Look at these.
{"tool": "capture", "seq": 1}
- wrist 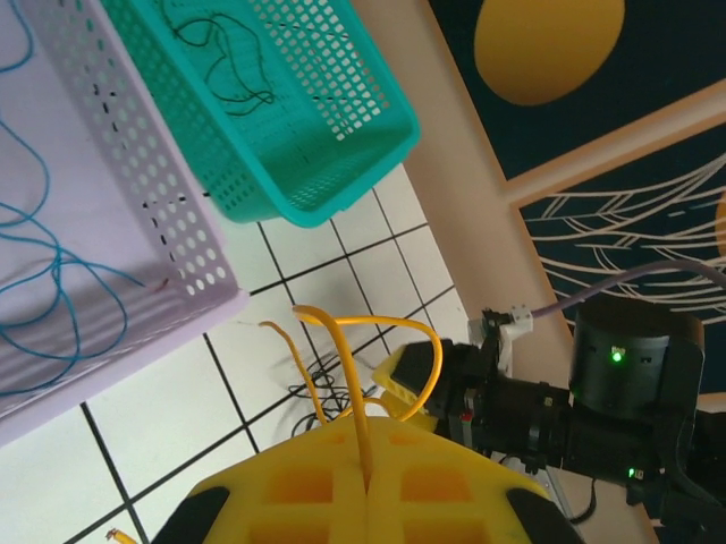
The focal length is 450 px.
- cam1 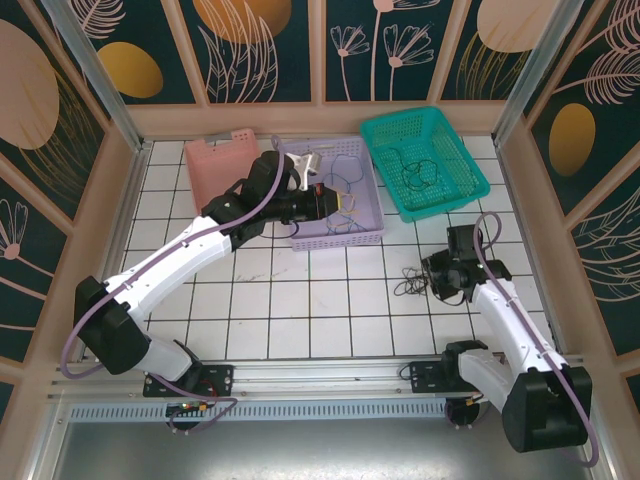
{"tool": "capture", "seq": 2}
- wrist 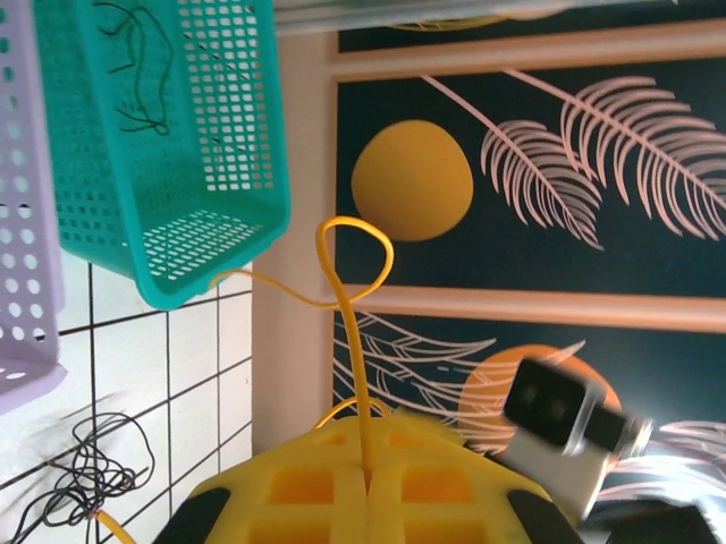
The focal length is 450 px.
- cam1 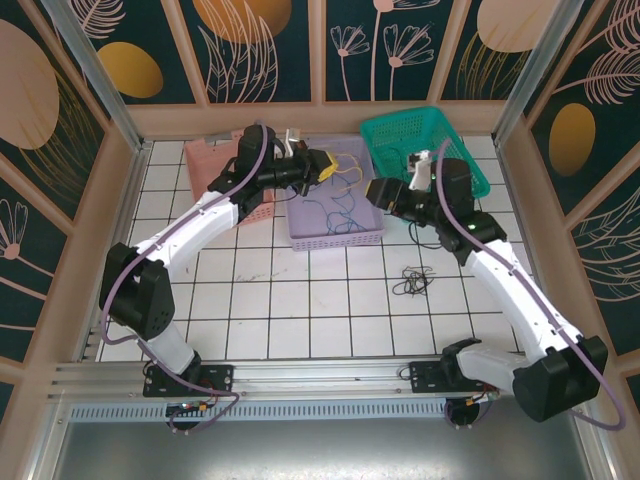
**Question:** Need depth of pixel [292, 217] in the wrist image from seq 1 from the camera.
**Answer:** 333 millimetres

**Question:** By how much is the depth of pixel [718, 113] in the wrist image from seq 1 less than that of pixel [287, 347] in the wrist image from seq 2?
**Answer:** 242 millimetres

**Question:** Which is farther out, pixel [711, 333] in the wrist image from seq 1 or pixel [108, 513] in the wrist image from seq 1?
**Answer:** pixel [711, 333] in the wrist image from seq 1

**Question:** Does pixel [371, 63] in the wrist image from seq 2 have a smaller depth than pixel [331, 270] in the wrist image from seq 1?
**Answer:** no

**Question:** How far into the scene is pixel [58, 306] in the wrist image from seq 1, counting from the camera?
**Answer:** 300 millimetres

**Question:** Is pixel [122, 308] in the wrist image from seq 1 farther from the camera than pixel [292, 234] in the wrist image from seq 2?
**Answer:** no

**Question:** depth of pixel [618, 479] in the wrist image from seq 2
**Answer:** 618 millimetres

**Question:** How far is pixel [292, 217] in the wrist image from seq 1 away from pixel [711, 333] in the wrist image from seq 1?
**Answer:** 535 millimetres

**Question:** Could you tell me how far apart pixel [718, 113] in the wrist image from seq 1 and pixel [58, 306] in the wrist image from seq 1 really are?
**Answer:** 651 millimetres

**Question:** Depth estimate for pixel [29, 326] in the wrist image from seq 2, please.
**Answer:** 265 millimetres

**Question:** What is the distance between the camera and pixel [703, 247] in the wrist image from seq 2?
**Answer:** 575 millimetres

